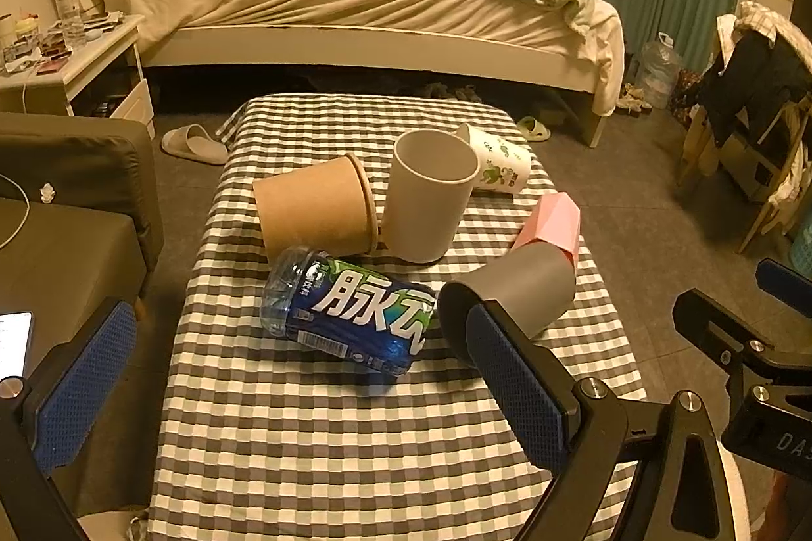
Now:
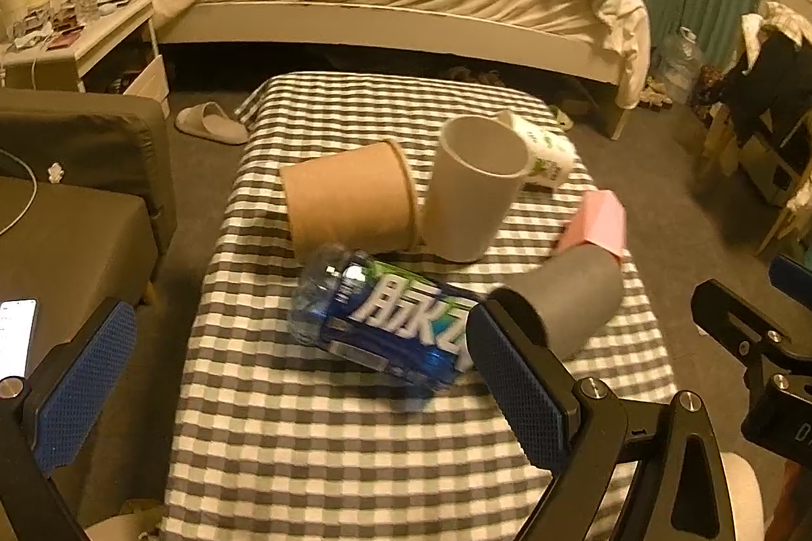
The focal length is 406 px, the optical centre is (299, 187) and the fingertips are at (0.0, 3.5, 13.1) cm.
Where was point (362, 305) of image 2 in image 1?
[323, 298]
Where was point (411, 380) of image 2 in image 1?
[372, 366]
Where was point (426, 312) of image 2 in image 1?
[380, 303]
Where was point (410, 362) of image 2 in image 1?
[369, 349]
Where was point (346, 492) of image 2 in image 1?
[316, 468]
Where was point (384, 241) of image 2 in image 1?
[346, 244]
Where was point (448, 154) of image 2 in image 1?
[400, 164]
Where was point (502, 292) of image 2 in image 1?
[454, 286]
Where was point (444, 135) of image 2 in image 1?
[396, 148]
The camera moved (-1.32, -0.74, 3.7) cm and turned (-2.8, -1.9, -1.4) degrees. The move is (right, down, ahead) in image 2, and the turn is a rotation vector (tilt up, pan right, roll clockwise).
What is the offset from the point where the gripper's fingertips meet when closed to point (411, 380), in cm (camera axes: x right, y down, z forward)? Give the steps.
In image 1: (372, 366)
Lens distortion: too large to triangulate
Estimated depth ≈ 21.4 cm
Right of the camera ≈ 6.6 cm
Down from the camera ≈ 11.4 cm
From the fingertips = (right, down, depth) - fingertips = (6.6, 11.4, 21.4) - (0.0, 3.5, 13.1) = (6.6, 7.9, 8.3) cm
Between the fingers? no
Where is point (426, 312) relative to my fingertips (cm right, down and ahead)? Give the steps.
In image 1: (380, 303)
Lens distortion: too large to triangulate
Estimated depth ≈ 20.9 cm
Right of the camera ≈ 7.0 cm
Down from the camera ≈ 6.9 cm
From the fingertips = (right, down, depth) - fingertips = (7.0, 6.9, 20.9) - (0.0, 3.5, 13.1) = (7.0, 3.4, 7.8) cm
Between the fingers? no
